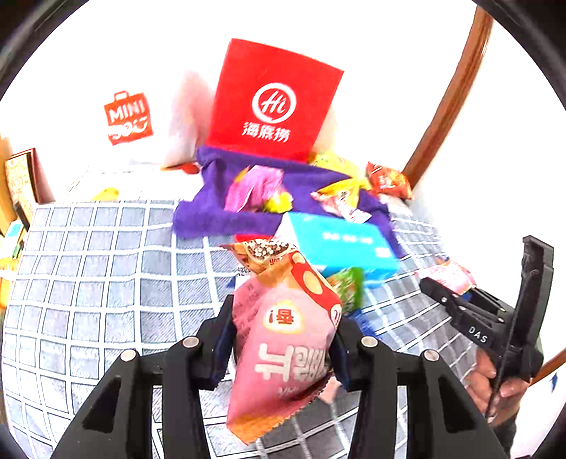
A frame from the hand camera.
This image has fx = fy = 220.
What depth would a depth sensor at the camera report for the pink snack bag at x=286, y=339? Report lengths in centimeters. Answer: 7.5 centimetres
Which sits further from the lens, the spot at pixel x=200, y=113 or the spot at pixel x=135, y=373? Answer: the spot at pixel x=200, y=113
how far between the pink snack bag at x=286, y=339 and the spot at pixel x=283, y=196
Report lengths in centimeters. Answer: 26.6 centimetres
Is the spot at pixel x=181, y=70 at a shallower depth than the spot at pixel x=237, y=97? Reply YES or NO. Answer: YES
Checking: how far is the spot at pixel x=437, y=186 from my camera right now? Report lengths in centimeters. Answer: 59.9 centimetres
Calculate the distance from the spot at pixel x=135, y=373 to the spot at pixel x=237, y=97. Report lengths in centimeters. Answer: 42.5 centimetres
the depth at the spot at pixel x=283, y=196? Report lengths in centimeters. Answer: 31.8 centimetres
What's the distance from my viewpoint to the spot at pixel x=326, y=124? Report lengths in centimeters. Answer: 51.9 centimetres
